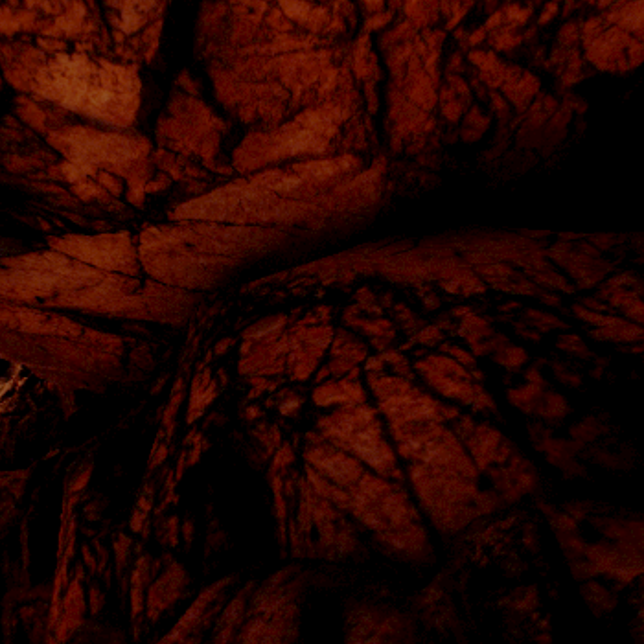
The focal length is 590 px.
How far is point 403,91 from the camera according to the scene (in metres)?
6.62

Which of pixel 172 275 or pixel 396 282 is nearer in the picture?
pixel 396 282

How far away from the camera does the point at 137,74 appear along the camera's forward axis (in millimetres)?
6040

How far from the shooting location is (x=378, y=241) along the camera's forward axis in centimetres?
768

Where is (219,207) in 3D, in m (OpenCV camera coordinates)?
(-1.46, -1.65, 8.11)

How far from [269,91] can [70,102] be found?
2.28 m

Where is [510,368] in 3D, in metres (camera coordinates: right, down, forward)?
(1.62, 0.38, 5.31)

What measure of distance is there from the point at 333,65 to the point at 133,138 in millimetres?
2595

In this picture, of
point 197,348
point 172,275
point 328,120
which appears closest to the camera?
point 328,120

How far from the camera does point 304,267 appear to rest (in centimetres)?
711

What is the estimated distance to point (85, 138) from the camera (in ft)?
22.7

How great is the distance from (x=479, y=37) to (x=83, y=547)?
749 centimetres

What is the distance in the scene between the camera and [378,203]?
26.0 ft

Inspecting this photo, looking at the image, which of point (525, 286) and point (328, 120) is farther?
point (328, 120)

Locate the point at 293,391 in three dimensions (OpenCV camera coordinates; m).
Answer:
(-0.31, 0.66, 5.98)

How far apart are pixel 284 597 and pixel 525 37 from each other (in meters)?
5.93

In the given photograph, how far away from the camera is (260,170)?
24.6ft

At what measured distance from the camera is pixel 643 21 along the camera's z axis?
6165 mm

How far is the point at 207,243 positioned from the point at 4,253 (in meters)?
3.35

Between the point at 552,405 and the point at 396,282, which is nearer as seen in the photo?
the point at 552,405

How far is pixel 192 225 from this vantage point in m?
8.38

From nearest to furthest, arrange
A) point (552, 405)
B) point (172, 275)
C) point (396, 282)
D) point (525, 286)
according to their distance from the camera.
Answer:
point (552, 405) < point (525, 286) < point (396, 282) < point (172, 275)

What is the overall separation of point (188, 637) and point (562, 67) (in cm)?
672
